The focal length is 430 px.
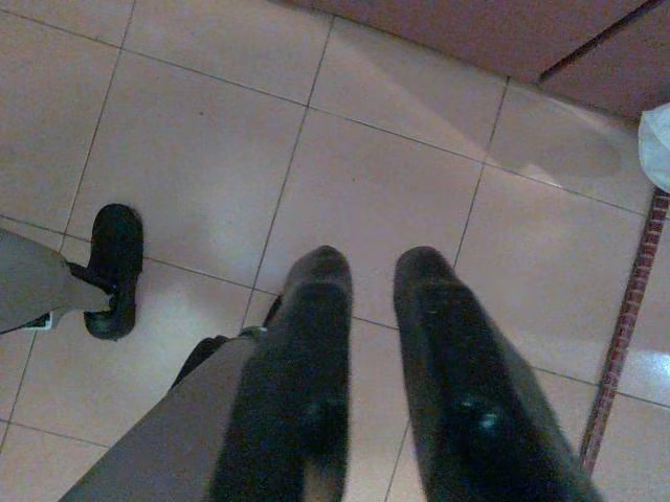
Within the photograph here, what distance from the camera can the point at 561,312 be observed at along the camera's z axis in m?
0.686

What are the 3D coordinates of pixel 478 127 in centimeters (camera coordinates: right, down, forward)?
(23.0, -18.9, 67.3)

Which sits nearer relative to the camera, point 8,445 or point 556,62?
point 556,62

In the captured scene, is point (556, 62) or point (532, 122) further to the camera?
point (532, 122)

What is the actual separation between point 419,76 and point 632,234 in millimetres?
437

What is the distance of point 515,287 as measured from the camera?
68.2 centimetres

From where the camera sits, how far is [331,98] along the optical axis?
2.158 ft

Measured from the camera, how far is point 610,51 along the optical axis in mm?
513

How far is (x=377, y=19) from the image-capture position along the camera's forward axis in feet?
1.986

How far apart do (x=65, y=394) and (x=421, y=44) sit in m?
0.772

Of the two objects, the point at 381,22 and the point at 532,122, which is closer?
the point at 381,22

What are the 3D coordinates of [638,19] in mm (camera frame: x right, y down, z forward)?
(324, -241, 449)

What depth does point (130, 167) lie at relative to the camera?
2.108 feet

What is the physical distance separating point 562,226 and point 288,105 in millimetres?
482

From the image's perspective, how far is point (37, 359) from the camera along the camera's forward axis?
0.645 m

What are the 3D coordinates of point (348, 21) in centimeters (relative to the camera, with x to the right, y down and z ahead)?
(2.0, -34.6, 65.0)

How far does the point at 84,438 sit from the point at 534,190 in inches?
32.04

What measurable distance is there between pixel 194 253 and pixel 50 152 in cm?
26.2

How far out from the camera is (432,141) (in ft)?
2.199

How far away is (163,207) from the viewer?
648mm

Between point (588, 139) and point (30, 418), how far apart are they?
38.80 inches
